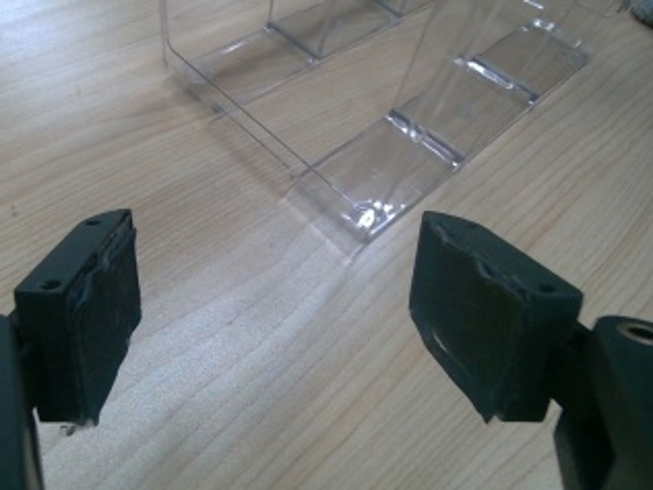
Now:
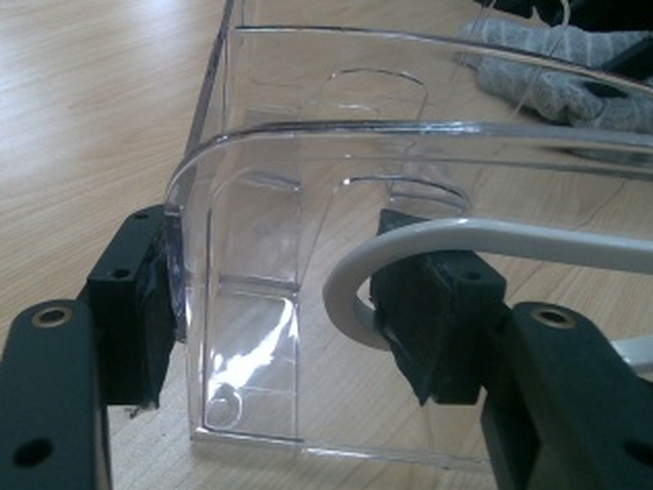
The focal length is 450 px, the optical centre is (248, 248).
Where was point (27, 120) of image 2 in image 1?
[133, 30]
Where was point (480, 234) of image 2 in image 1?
moved
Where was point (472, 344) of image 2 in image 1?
on the gripper
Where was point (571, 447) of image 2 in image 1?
on the gripper
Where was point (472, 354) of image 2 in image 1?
on the gripper
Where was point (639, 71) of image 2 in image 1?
out of view
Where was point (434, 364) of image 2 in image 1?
on the gripper
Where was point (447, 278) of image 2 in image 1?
on the gripper
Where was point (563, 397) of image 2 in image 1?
on the gripper
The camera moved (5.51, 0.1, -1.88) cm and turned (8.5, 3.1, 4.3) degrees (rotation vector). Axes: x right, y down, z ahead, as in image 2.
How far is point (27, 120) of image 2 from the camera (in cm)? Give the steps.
In image 1: (133, 30)
Lens distortion: small
Without the rotation = (133, 30) rotated by (-8.5, -3.1, -4.3) degrees = (101, 114)
Parallax in x = 101 − 27 = 74 px
Pixels from centre = 101 − 248 = -147 px
Depth = (focal length × move right − pixels from centre × move ahead) / parallax = (450 × 5.51 − (-147) × (-1.88)) / 74 = (2479.5 − 276.36) / 74 = 2203.14 / 74 = 29.8 cm
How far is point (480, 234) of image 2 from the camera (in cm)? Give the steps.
In image 1: it moved, so can't triangulate
Depth by eye ≈ 8.5 cm
